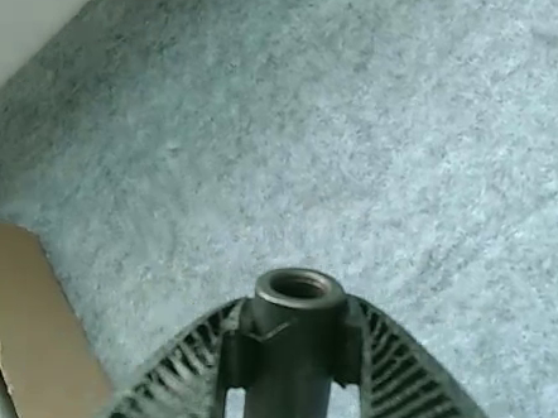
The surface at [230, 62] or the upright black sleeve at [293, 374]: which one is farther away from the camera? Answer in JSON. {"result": "surface at [230, 62]"}
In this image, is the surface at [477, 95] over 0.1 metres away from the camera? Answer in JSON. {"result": true}
